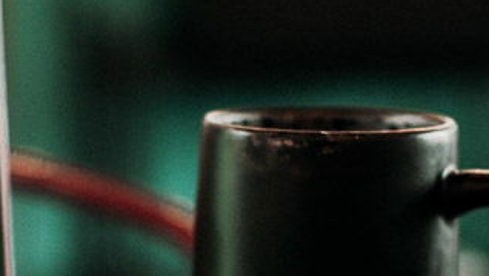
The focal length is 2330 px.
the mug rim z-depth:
82.6 cm
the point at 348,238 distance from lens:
74.8 cm
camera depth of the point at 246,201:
76.2 cm
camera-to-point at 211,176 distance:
77.7 cm
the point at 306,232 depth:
75.0 cm
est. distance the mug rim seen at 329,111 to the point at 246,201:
8.0 cm
